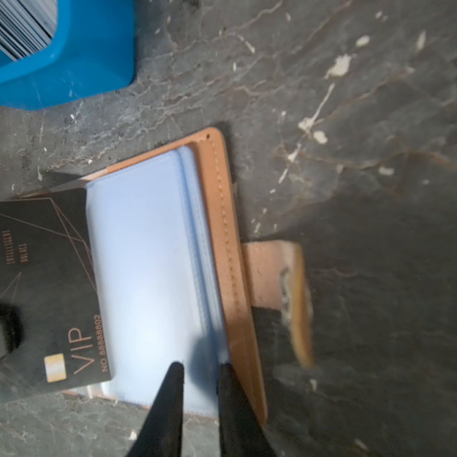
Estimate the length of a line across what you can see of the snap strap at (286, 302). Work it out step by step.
Real size ≈ 1.7 cm
Edges: (260, 307), (310, 299)
Size in the image = √((310 - 260)² + (307 - 299)²) = 51 px
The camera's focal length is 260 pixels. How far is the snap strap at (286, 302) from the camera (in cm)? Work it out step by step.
Depth = focal length · real size / size in the image = 260 · 1.7 / 51 = 8.7 cm
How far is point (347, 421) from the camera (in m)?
0.083
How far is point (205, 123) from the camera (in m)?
0.101
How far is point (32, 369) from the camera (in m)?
0.119
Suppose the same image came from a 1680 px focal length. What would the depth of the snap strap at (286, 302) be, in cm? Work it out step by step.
Depth = focal length · real size / size in the image = 1680 · 1.7 / 51 = 56.0 cm
